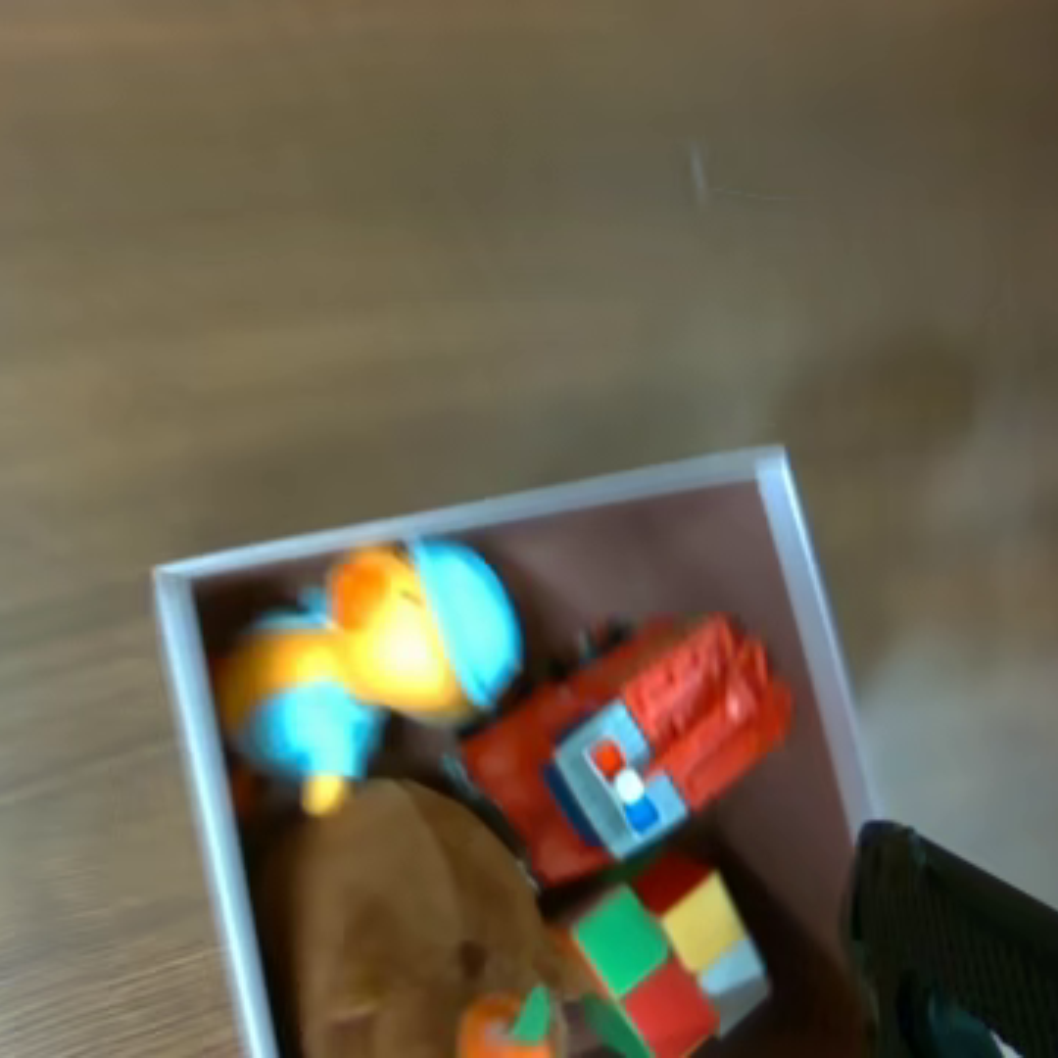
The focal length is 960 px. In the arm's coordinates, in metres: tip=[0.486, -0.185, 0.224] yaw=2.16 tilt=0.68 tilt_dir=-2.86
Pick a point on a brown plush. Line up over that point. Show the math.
Brown plush: pixel (401, 921)
Going straight down, the gripper lands at: (228, 763)
Offset right in the picture ≈ 0.039 m
Offset up in the picture ≈ -0.036 m
Picture right, in the arm's axes = (cos(yaw), sin(yaw)) = (cos(2.16), sin(2.16)) = (-0.556, 0.831)
Picture up, in the arm's axes = (-sin(yaw), cos(yaw)) = (-0.831, -0.556)
Move = offset right × picture right + offset up × picture up = 0.039 × (-0.556, 0.831) + (-0.036) × (-0.831, -0.556) = (0.008, 0.052) m
Goal = tip + move = (0.486, -0.185) + (0.008, 0.052) = (0.494, -0.133) m
Distance to move = √(0.008² + 0.052²) = 0.053 m
Lined up before moving (within 0.02 m)? 0.053 ≥ 0.02, so no
